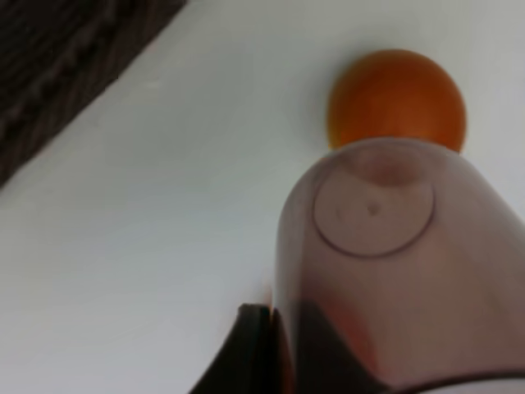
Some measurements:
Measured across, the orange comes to 63 millimeters.
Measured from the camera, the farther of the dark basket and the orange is the dark basket.
